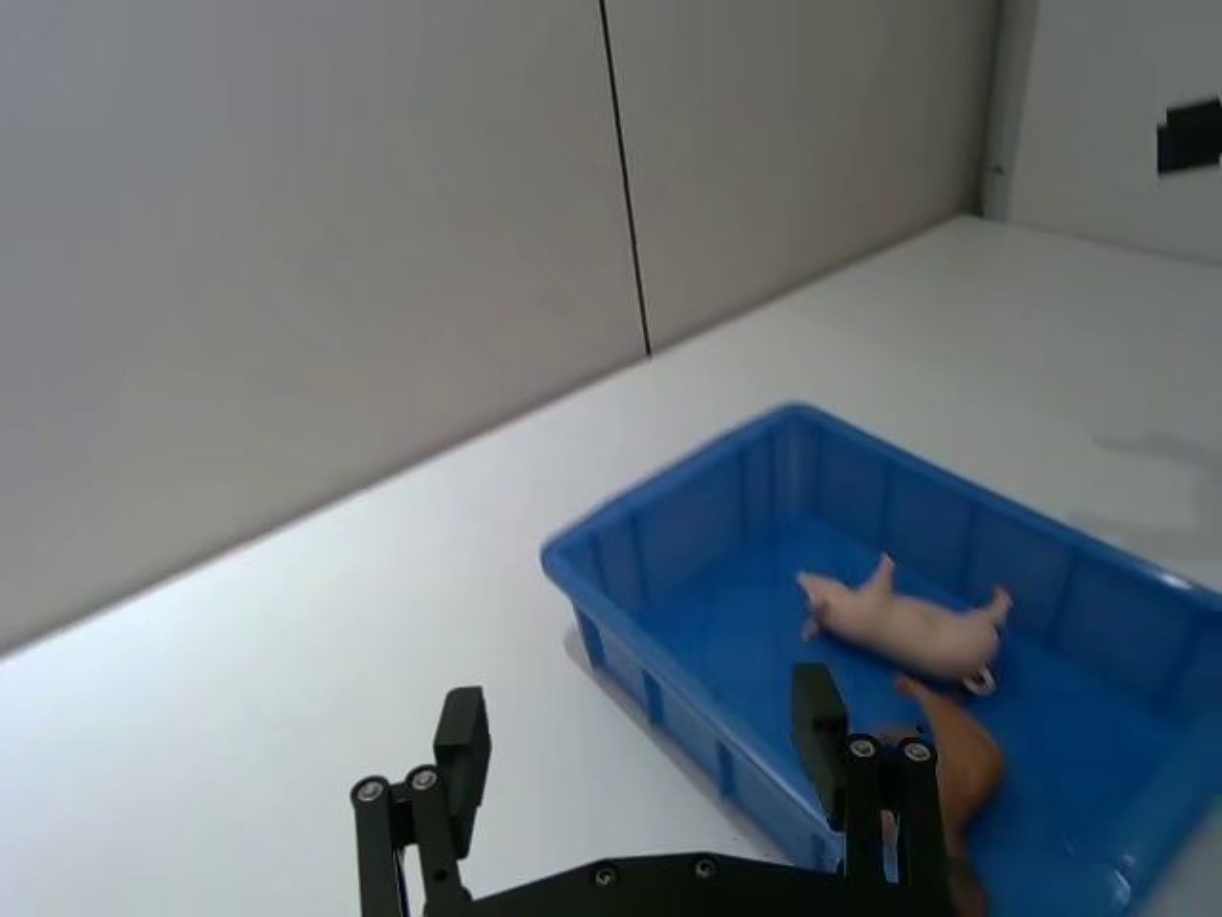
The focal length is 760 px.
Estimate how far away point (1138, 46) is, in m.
0.62
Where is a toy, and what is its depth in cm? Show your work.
Location: (923, 635)
Edges: (803, 587), (997, 643)
Size in pixels = sqrt((997 - 803)^2 + (643 - 587)^2) = 202 px
Real size: about 8.8 cm
Distance = focal length * real size / size in pixels = 760 * 8.8 / 202 = 33.1 cm
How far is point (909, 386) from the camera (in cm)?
55.3
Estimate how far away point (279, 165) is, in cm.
43.2
